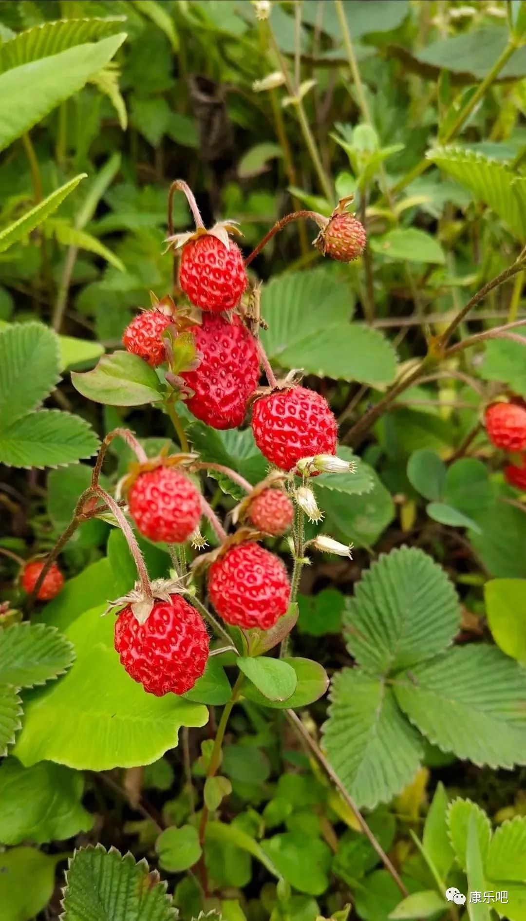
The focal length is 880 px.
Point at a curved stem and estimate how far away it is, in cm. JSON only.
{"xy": [346, 797], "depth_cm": 19.5}
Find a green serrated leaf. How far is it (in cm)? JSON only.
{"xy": [369, 739], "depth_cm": 20.7}
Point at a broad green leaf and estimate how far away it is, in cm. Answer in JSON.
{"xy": [108, 710], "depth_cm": 17.3}
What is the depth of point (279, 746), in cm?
22.6
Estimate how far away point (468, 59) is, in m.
0.264
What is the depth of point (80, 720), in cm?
17.6
